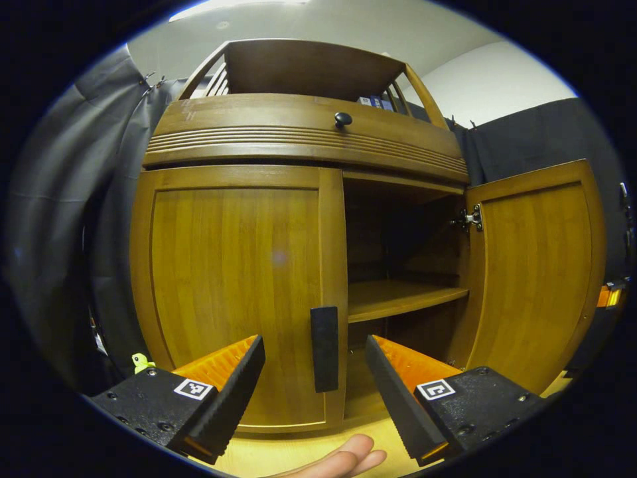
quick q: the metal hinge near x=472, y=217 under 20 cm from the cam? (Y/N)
N.
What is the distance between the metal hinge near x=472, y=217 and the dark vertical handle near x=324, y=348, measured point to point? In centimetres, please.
About 34.3 cm.
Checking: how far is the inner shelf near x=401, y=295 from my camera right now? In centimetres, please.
Approximately 35.4 cm.
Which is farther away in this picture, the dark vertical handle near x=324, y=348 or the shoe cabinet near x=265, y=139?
I think the shoe cabinet.
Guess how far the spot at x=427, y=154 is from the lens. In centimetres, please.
Looks like 30.4 cm.
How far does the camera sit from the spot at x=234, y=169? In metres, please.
Around 0.225 m.
